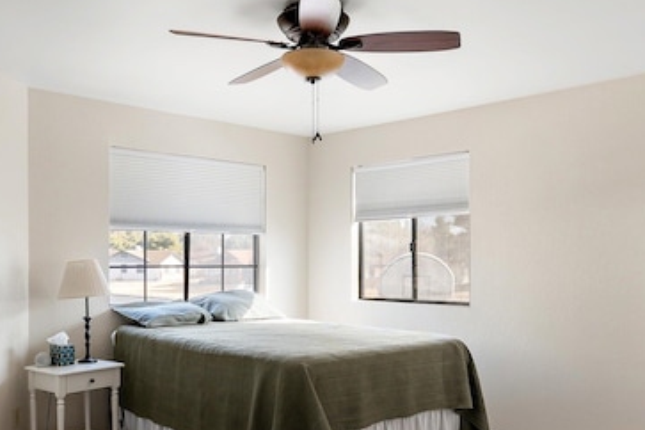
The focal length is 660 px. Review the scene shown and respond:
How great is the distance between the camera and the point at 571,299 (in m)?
4.36

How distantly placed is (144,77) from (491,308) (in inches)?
111

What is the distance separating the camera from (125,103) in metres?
4.83

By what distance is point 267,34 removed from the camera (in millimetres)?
3460

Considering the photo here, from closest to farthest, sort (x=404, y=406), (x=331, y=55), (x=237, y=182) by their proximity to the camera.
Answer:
(x=331, y=55) < (x=404, y=406) < (x=237, y=182)

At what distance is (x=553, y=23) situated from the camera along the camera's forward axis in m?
3.31

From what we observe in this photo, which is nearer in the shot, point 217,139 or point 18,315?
point 18,315

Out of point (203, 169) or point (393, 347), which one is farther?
point (203, 169)

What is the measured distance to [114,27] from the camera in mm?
3298

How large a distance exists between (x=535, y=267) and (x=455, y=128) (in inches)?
47.3

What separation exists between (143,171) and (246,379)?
6.95 ft

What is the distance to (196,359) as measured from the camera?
381cm

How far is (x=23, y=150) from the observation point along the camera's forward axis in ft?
13.9

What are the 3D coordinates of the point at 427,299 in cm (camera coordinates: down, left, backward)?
(68, -83, -527)

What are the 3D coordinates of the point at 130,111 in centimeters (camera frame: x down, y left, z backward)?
(-75, 140, -488)

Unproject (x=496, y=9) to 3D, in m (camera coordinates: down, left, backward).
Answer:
(-0.92, -0.79, -3.13)

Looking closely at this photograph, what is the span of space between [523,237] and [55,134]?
3244 mm

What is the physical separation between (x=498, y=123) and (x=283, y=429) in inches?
107

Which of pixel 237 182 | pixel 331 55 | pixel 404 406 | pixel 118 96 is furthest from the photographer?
pixel 237 182

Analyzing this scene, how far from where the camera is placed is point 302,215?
239 inches

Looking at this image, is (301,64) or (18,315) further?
(18,315)

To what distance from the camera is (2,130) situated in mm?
3977

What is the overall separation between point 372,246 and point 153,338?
223 centimetres
